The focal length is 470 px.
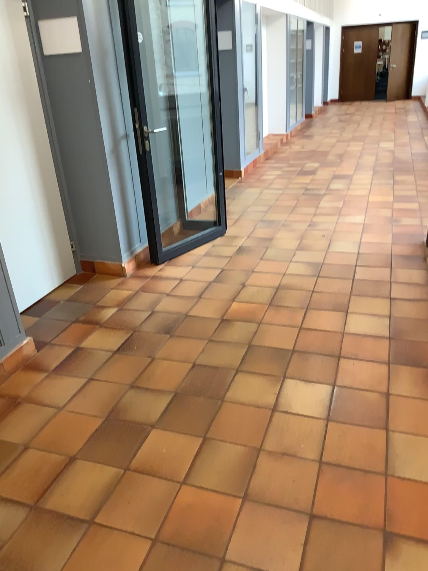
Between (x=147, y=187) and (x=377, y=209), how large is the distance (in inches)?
99.7

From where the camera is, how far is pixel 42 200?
3336 millimetres

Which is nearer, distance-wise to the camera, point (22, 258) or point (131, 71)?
point (22, 258)

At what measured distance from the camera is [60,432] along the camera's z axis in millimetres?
2156

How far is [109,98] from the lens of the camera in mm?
3391

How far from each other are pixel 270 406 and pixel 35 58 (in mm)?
2732

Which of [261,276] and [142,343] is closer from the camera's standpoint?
[142,343]

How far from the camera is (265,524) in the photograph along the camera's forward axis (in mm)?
1670

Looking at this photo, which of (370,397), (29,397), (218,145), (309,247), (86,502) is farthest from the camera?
(218,145)

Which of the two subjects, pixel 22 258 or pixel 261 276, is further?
pixel 261 276

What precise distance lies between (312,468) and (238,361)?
823 millimetres

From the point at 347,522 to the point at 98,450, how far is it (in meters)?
1.04

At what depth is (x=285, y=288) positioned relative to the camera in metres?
3.41

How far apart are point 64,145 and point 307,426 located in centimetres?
254

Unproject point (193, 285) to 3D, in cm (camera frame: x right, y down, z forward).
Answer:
(-14, 5, 354)

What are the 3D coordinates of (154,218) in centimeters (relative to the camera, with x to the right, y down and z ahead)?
(-48, -49, 382)

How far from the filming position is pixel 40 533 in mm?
1688

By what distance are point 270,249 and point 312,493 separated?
2556mm

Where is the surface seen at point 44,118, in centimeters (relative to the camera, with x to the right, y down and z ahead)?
(-118, -113, 333)

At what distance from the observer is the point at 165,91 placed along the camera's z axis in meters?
4.08

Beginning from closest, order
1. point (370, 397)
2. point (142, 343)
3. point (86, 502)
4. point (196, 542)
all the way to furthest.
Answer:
1. point (196, 542)
2. point (86, 502)
3. point (370, 397)
4. point (142, 343)

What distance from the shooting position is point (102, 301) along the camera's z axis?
3.37 metres

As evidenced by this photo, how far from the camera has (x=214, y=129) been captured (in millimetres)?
4285
